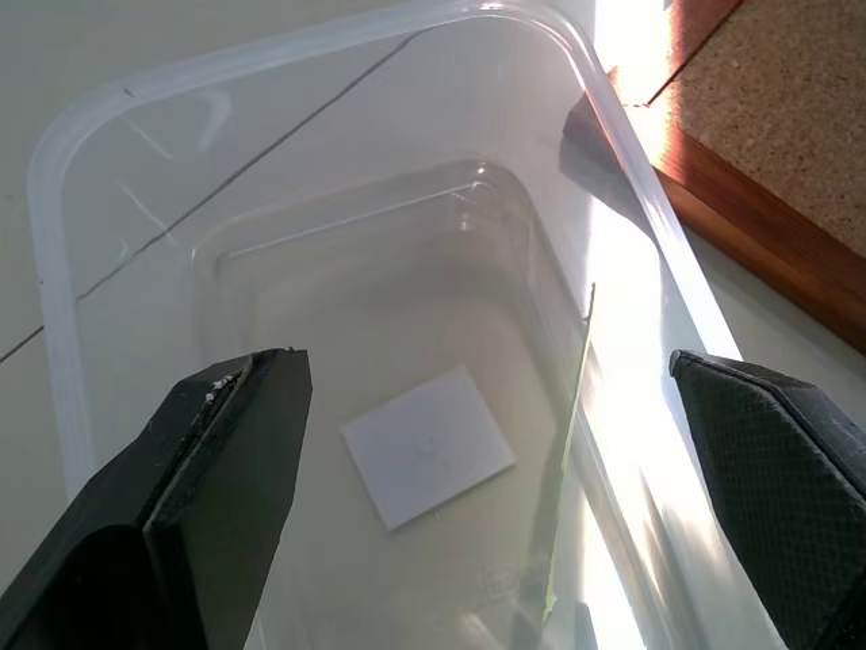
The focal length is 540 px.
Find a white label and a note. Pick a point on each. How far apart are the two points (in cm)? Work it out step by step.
White label: pixel (426, 447), depth ~ 15.8 cm
Note: pixel (570, 429), depth ~ 16.0 cm
Difference in the image plane ~ 4.3 cm
Depth difference = 16.0 - 15.8 = 0.2 cm
Distance = sqrt(difference in the image plane**2 + depth difference**2) = sqrt(4.3**2 + 0.2**2) = 4.3 cm
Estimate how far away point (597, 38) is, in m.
0.200
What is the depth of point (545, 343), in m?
0.167
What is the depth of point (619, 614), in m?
0.147
